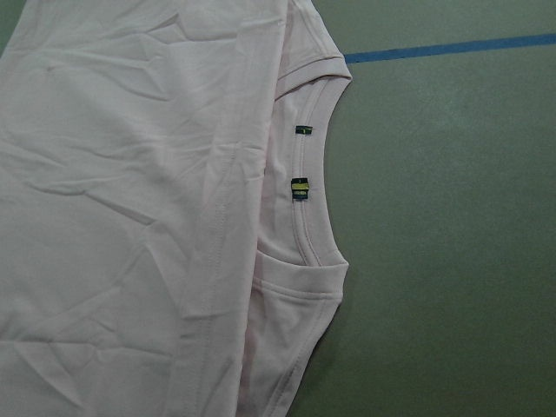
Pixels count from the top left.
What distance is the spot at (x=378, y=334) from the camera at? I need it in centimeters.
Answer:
23.5
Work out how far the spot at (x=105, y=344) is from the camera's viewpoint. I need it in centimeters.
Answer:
26.2
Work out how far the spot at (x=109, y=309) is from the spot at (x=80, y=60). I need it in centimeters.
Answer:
25.5
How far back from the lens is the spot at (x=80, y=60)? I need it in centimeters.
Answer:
39.0
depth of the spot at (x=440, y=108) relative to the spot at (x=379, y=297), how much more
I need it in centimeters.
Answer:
4.8
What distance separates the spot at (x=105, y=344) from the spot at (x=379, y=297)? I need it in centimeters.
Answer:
17.9
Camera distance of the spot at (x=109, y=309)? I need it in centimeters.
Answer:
27.3
